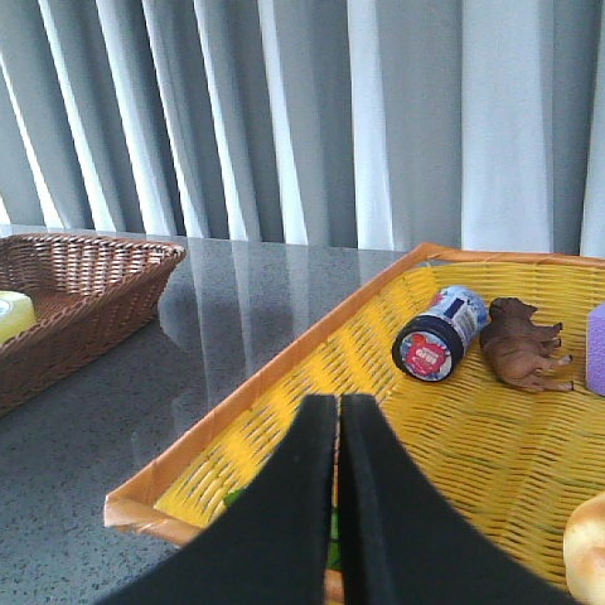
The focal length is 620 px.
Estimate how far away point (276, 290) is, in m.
0.68
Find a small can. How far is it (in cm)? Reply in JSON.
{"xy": [432, 343], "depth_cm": 44.3}
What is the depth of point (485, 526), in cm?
33.3
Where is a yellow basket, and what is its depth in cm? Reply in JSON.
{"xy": [513, 456], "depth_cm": 38.5}
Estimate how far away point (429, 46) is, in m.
0.71
